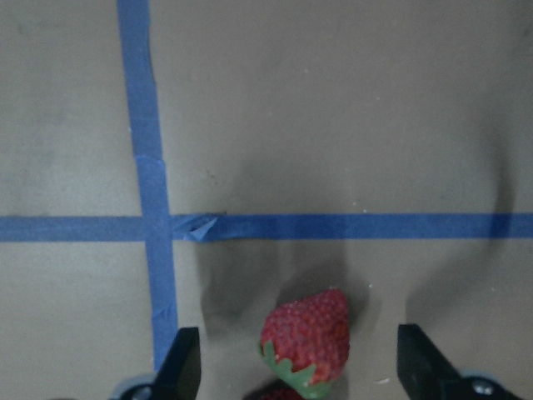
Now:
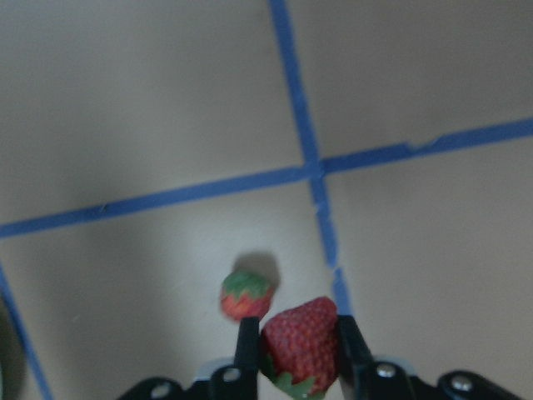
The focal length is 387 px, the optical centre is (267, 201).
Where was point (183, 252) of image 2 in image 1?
out of view
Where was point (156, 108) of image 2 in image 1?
out of view
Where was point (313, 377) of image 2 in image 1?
moved
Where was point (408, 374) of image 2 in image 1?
on the gripper
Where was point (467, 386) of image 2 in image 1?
on the gripper
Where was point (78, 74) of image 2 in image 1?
out of view
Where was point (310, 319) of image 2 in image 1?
moved
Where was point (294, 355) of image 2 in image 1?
moved
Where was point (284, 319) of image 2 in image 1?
moved
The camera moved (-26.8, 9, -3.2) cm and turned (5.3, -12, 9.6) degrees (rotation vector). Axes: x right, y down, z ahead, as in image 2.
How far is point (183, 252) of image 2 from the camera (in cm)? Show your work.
In image 1: out of view, so can't triangulate
Depth by eye ≈ 25.0 cm
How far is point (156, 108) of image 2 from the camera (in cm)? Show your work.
In image 1: out of view, so can't triangulate
Depth by eye ≈ 23.2 cm
